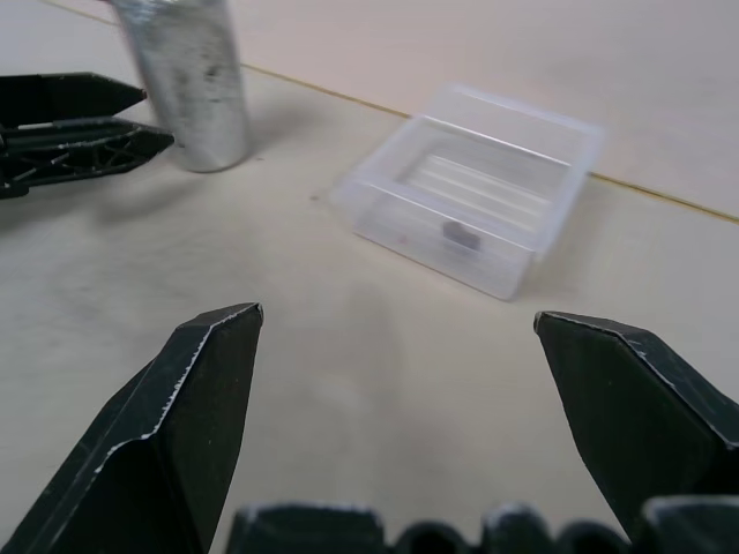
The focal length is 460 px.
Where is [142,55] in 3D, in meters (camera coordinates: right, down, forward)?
(-0.115, -0.116, 0.234)

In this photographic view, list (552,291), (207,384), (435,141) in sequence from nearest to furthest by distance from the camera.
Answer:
(207,384), (552,291), (435,141)

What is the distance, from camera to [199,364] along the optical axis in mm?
68

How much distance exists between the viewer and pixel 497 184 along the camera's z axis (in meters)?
0.27

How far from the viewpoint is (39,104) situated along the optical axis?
0.25 metres

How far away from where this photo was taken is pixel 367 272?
22.9cm

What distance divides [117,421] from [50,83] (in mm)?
268

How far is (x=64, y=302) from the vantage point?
214 mm

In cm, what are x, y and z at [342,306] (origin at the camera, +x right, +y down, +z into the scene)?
(-1.0, 1.3, 21.5)

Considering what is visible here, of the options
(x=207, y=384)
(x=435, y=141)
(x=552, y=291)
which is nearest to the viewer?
(x=207, y=384)

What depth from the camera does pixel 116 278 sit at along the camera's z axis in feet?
0.74

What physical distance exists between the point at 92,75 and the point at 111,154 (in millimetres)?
70

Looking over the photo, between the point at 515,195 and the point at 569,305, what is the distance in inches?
3.17

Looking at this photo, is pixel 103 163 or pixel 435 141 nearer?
pixel 103 163

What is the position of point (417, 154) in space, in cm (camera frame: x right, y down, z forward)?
(3.4, -7.9, 29.1)

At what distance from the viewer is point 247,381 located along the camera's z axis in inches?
3.70

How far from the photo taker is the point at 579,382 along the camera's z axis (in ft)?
0.28

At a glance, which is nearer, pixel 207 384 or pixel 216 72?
pixel 207 384

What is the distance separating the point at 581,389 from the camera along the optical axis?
86 millimetres

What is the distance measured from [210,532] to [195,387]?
2.3 cm

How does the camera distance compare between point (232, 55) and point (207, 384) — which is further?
point (232, 55)
